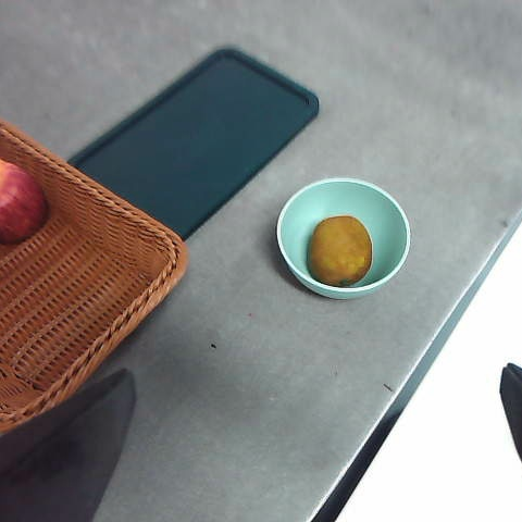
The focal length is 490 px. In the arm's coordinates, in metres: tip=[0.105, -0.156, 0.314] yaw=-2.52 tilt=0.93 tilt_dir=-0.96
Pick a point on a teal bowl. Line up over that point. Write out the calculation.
Teal bowl: at (337, 196)
Where the gripper would land: (321, 515)
Offset right in the picture ≈ 0.019 m
Offset up in the picture ≈ 0.273 m
Picture right, in the arm's axes = (cos(yaw), sin(yaw)) = (cos(-2.52), sin(-2.52)) = (-0.813, -0.582)
Picture up, in the arm's axes = (-sin(yaw), cos(yaw)) = (0.582, -0.813)
Move = offset right · picture right + offset up · picture up = 0.019 · (-0.813, -0.582) + 0.273 · (0.582, -0.813) = (0.143, -0.233) m
Target = tip + move = (0.105, -0.156) + (0.143, -0.233) = (0.248, -0.389) m
Length of the move = √(0.143² + (-0.233)²) = 0.273 m
Already lined up (within 0.02 m)? 0.273 ≥ 0.02, so no
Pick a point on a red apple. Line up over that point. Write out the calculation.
Red apple: at (3, 198)
Where the gripper would land: (321, 515)
Offset right in the picture ≈ -0.271 m
Offset up in the picture ≈ 0.237 m
Picture right, in the arm's axes = (cos(yaw), sin(yaw)) = (cos(-2.52), sin(-2.52)) = (-0.813, -0.582)
Picture up, in the arm's axes = (-sin(yaw), cos(yaw)) = (0.582, -0.813)
Move = offset right · picture right + offset up · picture up = -0.271 · (-0.813, -0.582) + 0.237 · (0.582, -0.813) = (0.358, -0.035) m
Target = tip + move = (0.105, -0.156) + (0.358, -0.035) = (0.463, -0.191) m
Length of the move = √(0.358² + (-0.035)²) = 0.360 m
Already lined up (within 0.02 m)? 0.360 ≥ 0.02, so no
